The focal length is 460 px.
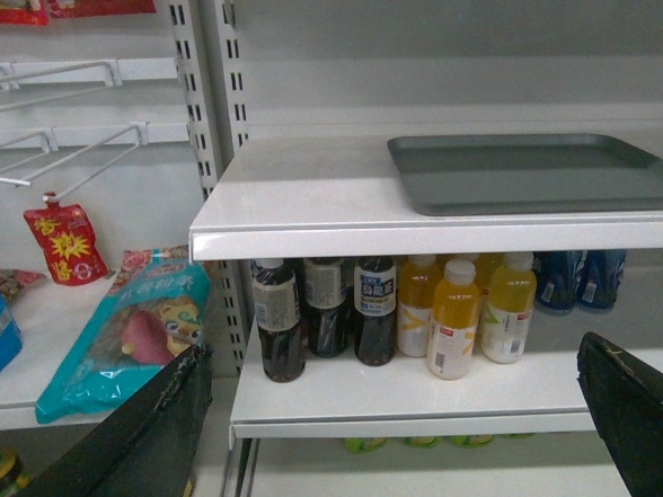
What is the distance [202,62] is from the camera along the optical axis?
74.1 cm

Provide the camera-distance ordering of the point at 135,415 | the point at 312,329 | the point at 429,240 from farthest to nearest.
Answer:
the point at 312,329
the point at 429,240
the point at 135,415

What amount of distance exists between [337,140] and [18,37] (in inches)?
19.38

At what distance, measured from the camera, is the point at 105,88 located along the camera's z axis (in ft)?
2.415

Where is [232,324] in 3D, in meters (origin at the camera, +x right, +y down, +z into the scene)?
(-0.210, 0.161, 0.975)

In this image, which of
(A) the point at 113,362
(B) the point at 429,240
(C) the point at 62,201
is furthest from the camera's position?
(C) the point at 62,201

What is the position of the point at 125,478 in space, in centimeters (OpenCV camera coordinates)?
(-3.1, 3.5, 7.0)

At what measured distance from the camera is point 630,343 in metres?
0.734

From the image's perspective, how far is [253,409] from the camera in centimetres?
65.0

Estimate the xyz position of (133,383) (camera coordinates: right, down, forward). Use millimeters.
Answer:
(-252, 173, 585)

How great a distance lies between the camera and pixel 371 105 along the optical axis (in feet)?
2.505

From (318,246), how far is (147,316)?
1.121ft

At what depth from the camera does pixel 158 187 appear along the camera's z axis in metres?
0.833

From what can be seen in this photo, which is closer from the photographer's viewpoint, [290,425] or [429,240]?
[429,240]

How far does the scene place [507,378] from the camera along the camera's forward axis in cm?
67.7

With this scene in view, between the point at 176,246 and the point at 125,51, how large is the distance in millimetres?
349

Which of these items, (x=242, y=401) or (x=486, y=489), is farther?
(x=486, y=489)

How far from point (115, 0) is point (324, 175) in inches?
14.91

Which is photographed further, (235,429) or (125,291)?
(125,291)

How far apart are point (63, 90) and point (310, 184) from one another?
1.478 feet

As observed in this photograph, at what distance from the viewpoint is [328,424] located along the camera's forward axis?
63.1cm

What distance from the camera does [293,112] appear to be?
769 mm

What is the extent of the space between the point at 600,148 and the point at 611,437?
2.346 ft
